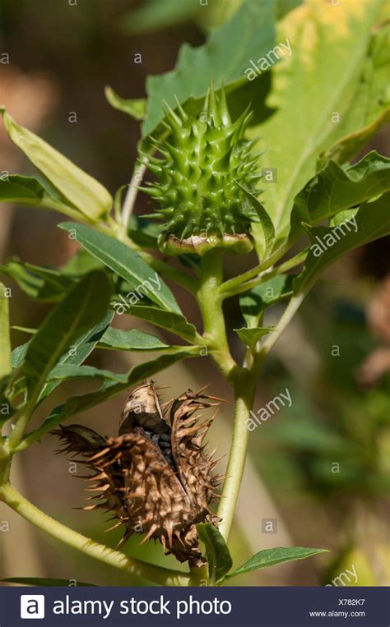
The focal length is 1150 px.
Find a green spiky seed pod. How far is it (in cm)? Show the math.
Pixel: (205, 179)
Endpoints: (201, 253), (211, 87)
Span in pixels = √((211 − 201)² + (253 − 87)²) = 166 px
Real span ≈ 4.9 cm
Distance from the camera = focal length × real span / span in pixels = 1150 × 4.9 / 166 = 33.9 cm
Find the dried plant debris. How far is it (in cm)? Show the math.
Pixel: (154, 468)
Endpoints: (126, 401), (193, 565)
Span in pixels = √((193 − 126)² + (565 − 401)²) = 177 px
Real span ≈ 4.8 cm
Distance from the camera = focal length × real span / span in pixels = 1150 × 4.8 / 177 = 31.2 cm
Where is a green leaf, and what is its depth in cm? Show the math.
Pixel: (107, 391)
Endpoints: (18, 447), (197, 347)
Span in pixels = √((197 − 18)² + (447 − 347)²) = 205 px
Real span ≈ 5.4 cm
Distance from the camera = focal length × real span / span in pixels = 1150 × 5.4 / 205 = 30.3 cm
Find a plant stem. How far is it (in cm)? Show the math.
Pixel: (236, 449)
Endpoints: (225, 540), (248, 371)
Span in pixels = √((248 − 225)² + (540 − 371)²) = 171 px
Real span ≈ 4.9 cm
Distance from the camera = focal length × real span / span in pixels = 1150 × 4.9 / 171 = 33.0 cm
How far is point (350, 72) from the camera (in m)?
0.415
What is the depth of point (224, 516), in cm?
32.2
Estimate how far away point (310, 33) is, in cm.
42.4
